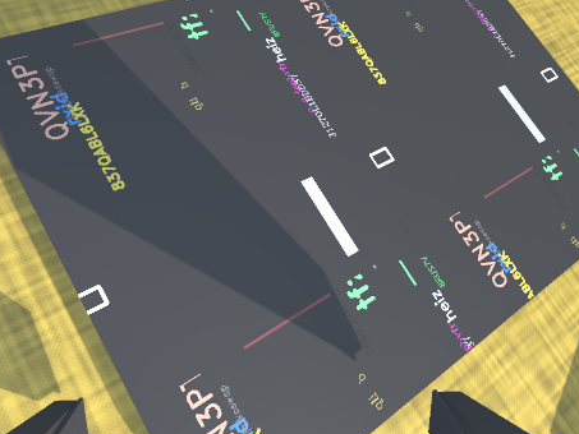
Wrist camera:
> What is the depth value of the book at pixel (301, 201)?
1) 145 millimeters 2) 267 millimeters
1) 145 millimeters
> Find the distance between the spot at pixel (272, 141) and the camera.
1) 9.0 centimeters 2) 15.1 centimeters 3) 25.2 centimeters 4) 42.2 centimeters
2) 15.1 centimeters
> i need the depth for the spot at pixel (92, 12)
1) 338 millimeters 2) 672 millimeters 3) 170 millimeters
3) 170 millimeters
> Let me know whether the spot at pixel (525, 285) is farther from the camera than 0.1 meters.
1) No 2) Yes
2) Yes
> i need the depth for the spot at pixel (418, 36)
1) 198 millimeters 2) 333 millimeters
1) 198 millimeters
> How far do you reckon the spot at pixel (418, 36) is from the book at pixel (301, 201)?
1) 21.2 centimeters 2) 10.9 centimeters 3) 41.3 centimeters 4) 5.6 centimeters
2) 10.9 centimeters
